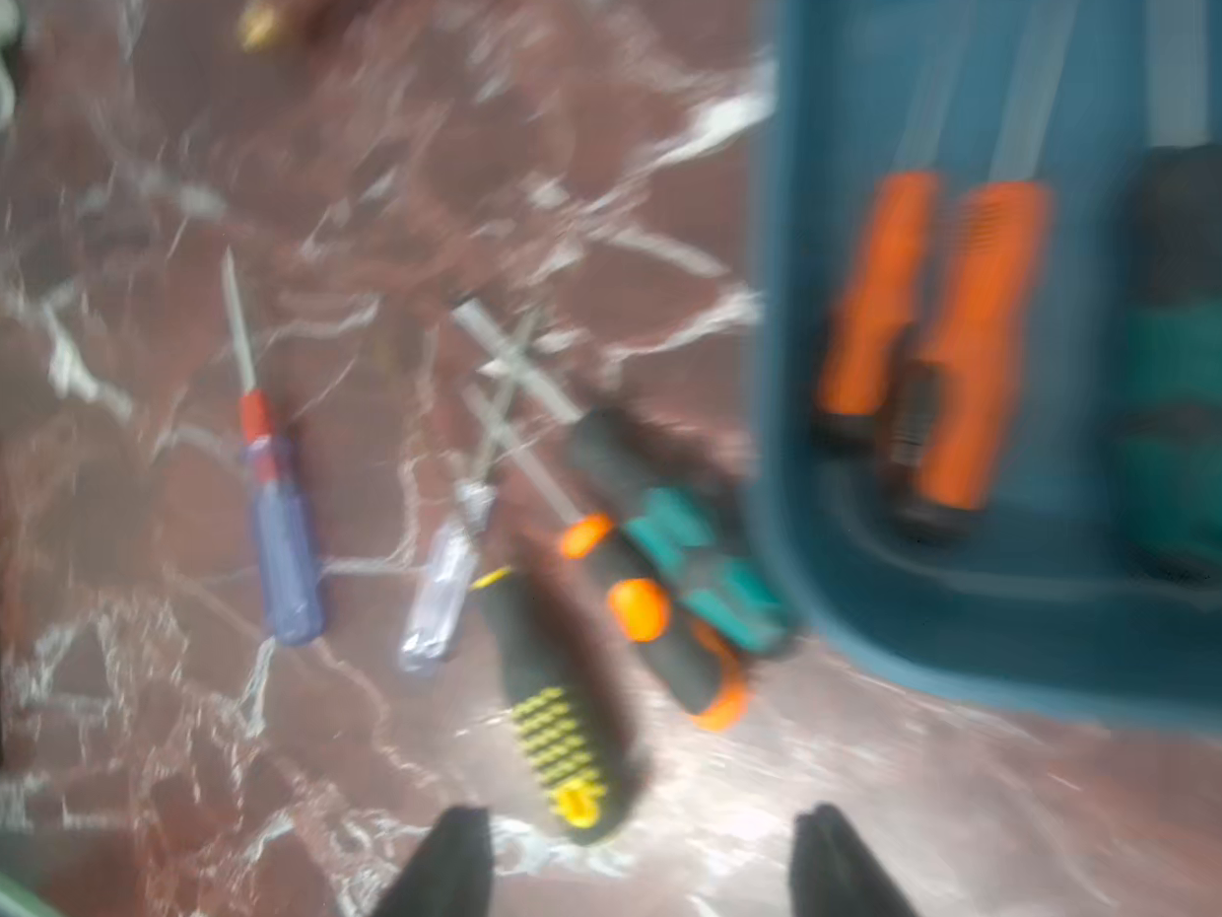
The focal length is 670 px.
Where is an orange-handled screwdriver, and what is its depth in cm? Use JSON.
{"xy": [689, 659], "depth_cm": 21.6}
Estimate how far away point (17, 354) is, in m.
0.355
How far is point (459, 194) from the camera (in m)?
0.275
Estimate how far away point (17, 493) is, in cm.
35.2
